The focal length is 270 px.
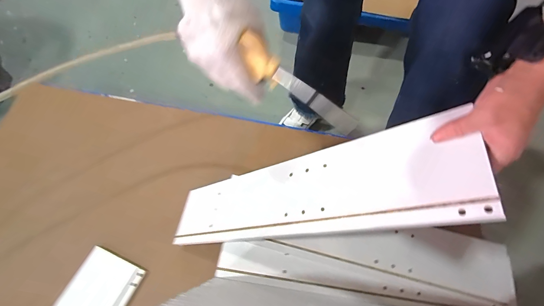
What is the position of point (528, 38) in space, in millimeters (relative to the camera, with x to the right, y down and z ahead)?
(247, -110, 249)

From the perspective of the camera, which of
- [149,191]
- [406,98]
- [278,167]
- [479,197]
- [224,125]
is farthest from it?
[224,125]

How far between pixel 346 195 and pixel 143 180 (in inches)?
20.54

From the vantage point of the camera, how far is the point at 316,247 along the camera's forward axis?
518mm

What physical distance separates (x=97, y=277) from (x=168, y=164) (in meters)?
0.270

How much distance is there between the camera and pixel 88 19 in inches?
41.24

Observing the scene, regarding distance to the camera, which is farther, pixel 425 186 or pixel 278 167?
pixel 278 167

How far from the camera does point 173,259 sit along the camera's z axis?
63.3 cm

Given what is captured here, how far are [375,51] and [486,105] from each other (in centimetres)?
85.4

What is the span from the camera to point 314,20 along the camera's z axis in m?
0.504

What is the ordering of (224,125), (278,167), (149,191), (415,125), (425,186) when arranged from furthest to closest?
(224,125), (149,191), (278,167), (415,125), (425,186)

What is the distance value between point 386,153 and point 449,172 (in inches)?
2.91

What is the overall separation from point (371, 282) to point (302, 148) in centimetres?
34.4

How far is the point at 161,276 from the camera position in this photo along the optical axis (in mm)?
609

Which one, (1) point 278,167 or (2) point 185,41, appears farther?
(1) point 278,167

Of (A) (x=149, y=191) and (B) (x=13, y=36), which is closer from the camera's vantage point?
(A) (x=149, y=191)

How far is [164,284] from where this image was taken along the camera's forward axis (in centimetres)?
60.9

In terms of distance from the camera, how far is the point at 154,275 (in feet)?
1.965

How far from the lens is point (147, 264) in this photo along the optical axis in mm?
603

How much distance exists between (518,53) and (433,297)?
0.435 meters

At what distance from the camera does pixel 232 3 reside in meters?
0.268

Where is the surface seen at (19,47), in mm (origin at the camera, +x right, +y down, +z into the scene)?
(-873, -367, 992)

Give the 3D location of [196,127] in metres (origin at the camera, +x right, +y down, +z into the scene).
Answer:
(-0.196, -0.068, 0.723)
